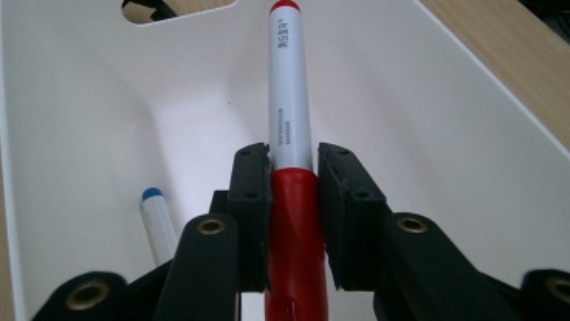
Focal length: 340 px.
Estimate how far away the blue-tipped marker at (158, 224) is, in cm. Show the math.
Actual size ≈ 1.6 cm
Opposite edges: (146, 228), (170, 221)
Apparent size = √((170 - 146)² + (228 - 221)²) = 25 px
Depth = focal length × actual size / apparent size = 340 × 1.6 / 25 = 21.8 cm
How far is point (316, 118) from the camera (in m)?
0.280
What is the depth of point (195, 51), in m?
0.259
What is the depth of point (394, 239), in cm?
6.6
